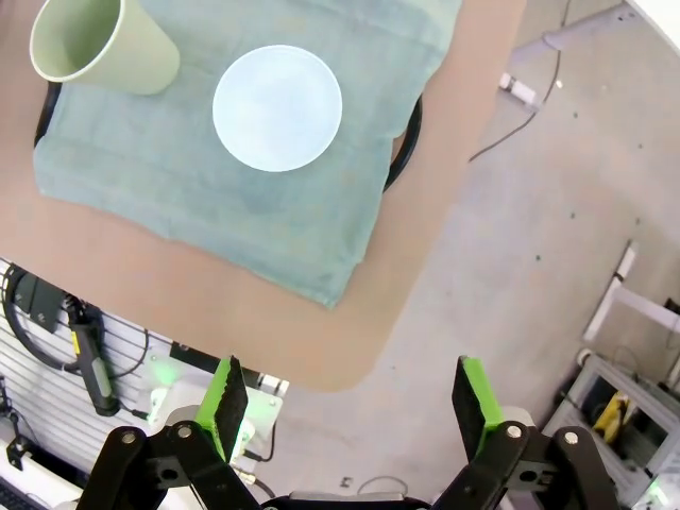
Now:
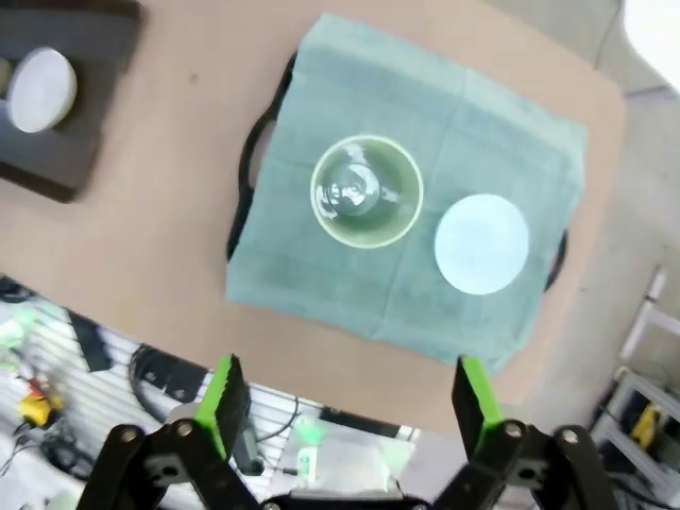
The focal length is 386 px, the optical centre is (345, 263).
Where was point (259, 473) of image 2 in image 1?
[113, 413]
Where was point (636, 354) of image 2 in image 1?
[602, 336]
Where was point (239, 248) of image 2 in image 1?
[46, 136]
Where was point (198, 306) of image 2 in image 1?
[20, 204]
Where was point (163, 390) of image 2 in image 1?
[28, 314]
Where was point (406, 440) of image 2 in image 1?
[272, 393]
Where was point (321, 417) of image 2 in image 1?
[171, 353]
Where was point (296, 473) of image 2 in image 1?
[146, 416]
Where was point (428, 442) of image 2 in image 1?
[365, 417]
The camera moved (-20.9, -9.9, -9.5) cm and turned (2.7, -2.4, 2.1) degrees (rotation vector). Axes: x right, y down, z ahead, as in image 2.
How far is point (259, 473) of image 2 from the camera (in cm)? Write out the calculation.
In image 1: (113, 413)
Lens distortion: too large to triangulate
Depth by eye ~ 65.1 cm
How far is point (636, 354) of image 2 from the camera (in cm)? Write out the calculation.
In image 1: (602, 336)
Lens distortion: too large to triangulate
Depth by eye ~ 157.1 cm
